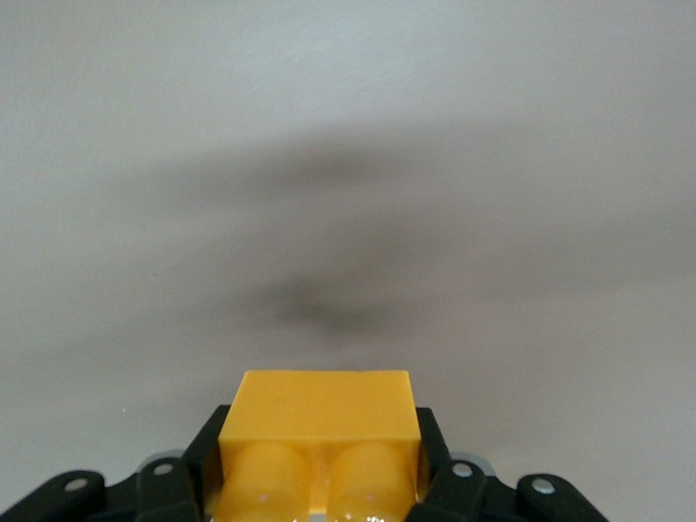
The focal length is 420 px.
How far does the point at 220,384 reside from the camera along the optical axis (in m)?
0.306

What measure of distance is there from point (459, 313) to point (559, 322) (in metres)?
0.074

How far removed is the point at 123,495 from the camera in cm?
10.8

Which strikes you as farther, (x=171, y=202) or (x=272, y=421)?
(x=171, y=202)

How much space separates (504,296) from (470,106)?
129 mm

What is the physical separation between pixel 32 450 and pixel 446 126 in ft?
1.256

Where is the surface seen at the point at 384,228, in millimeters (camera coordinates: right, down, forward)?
(21, -23, 269)

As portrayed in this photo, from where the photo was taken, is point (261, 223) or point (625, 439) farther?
point (625, 439)

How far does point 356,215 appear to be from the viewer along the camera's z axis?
0.265 m

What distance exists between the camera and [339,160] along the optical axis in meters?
0.253

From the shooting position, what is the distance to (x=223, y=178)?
0.832 feet

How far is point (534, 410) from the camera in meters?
0.329

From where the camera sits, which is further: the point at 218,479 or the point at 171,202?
the point at 171,202

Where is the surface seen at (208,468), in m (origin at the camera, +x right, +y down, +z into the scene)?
(-0.042, 0.060, 0.123)

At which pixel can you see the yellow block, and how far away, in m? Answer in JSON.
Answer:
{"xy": [321, 430], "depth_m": 0.124}

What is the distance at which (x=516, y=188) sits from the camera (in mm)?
263

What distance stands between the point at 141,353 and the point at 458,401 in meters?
0.235

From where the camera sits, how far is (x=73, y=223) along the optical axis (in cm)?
25.9
